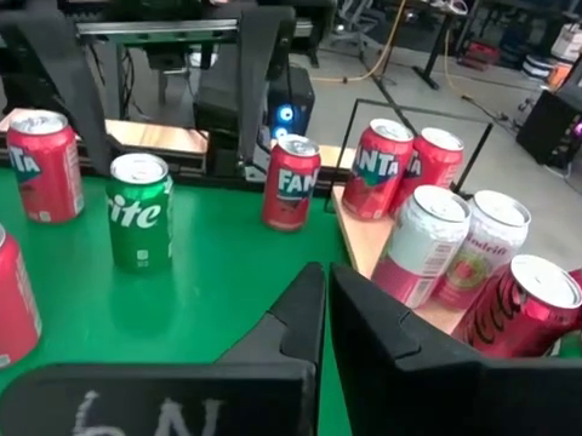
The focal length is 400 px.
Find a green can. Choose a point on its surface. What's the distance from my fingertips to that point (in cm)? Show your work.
Where the fingertips would meet: pixel (333, 281), depth ≈ 10.9 cm
Green can: pixel (141, 185), depth ≈ 37.1 cm
Forward = object depth - fingertip depth = 37.1 - 10.9 = 26.2 cm
Right of the fingertips ≈ -15.6 cm
Down from the fingertips ≈ -4.5 cm
Total distance = √(forward² + right² + down²) = √(26.2² + (-15.6)² + (-4.5)²) = 30.8 cm
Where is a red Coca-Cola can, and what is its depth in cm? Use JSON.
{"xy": [523, 313], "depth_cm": 28.8}
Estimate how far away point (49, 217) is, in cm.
46.0
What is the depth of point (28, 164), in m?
0.41
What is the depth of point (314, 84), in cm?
355.8
